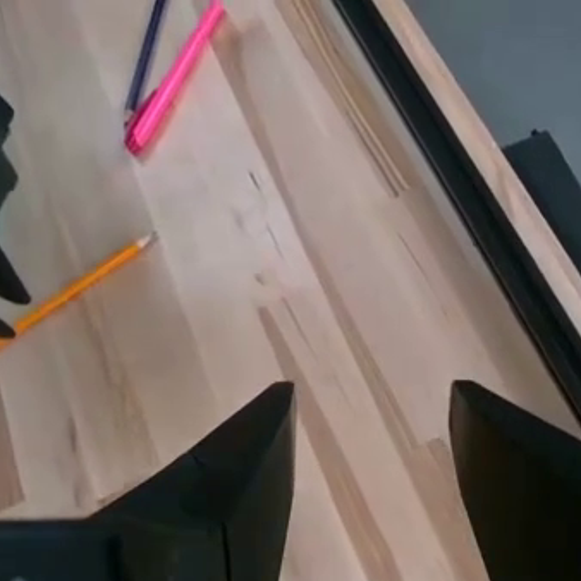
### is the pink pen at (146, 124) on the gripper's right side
no

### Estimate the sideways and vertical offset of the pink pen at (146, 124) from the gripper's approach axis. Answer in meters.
Move the gripper 0.142 m left and 0.038 m up.

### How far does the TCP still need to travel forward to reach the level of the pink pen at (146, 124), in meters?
It's 0.330 m.

